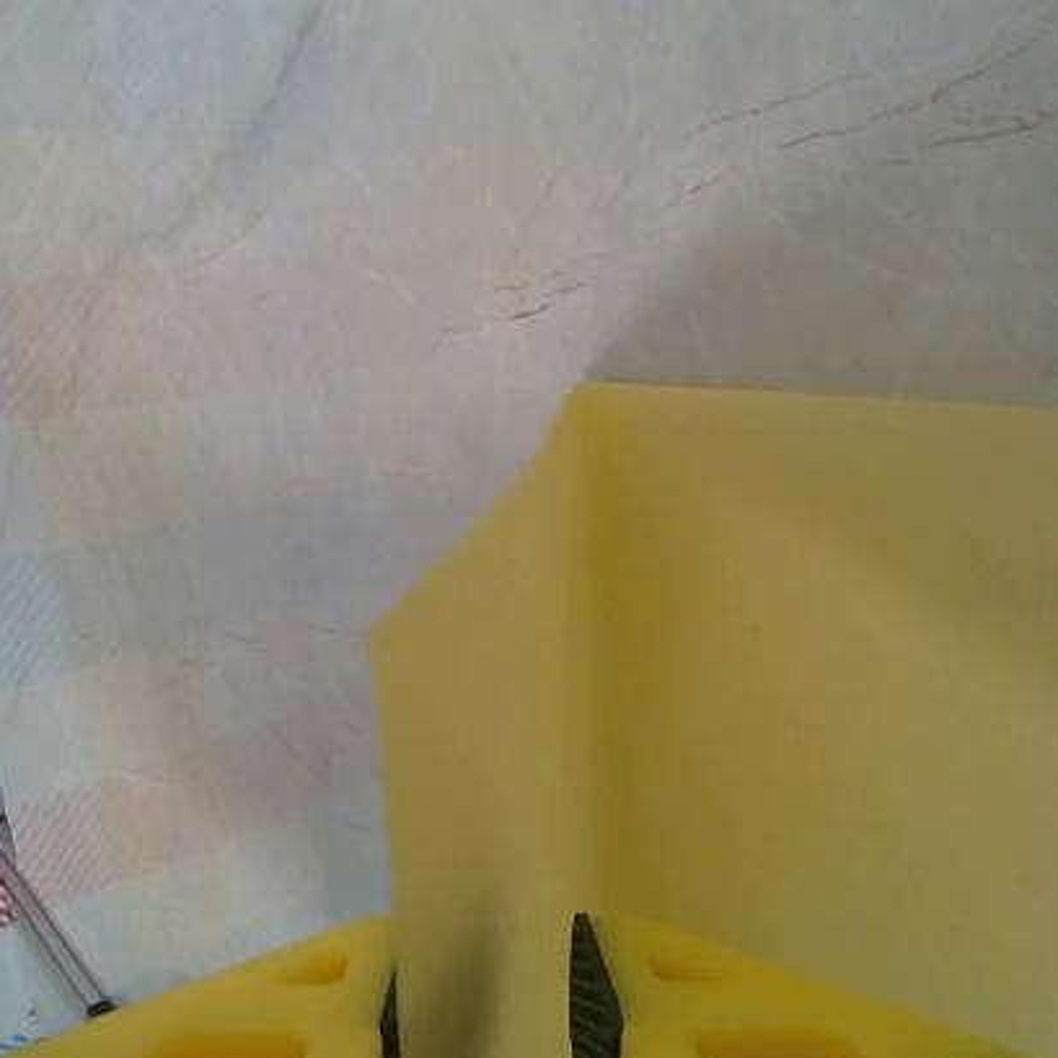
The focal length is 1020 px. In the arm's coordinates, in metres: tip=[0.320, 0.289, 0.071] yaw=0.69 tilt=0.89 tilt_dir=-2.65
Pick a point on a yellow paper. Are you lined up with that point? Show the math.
Yellow paper: at (917, 702)
Where the gripper would land if it went straight down: (840, 773)
Gap right in the image ≈ 0.009 m
Gap up in the image ≈ 0.012 m
Image right, in the arm's axes = (cos(yaw), sin(yaw)) = (cos(0.69), sin(0.69)) = (0.771, 0.637)
Image up, in the arm's axes = (-sin(yaw), cos(yaw)) = (-0.637, 0.771)
Move = gap right × image right + gap up × image up = 0.009 × (0.771, 0.637) + 0.012 × (-0.637, 0.771) = (-0.001, 0.015) m
Goal = tip + move = (0.320, 0.289) + (-0.001, 0.015) = (0.319, 0.304) m
Length of the move = √((-0.001)² + 0.015²) = 0.015 m
Lined up (within 0.02 m)? 0.015 < 0.02, so yes
